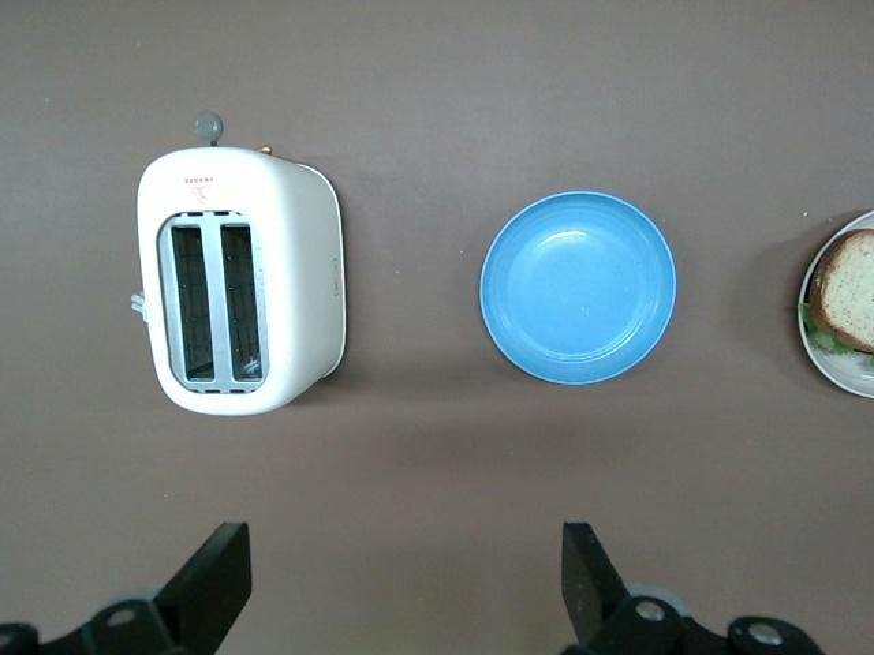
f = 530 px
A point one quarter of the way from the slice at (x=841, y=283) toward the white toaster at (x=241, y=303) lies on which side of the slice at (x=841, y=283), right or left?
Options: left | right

left

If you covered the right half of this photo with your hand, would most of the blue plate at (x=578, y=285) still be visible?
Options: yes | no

no

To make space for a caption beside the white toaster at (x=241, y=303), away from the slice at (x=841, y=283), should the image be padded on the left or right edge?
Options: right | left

left

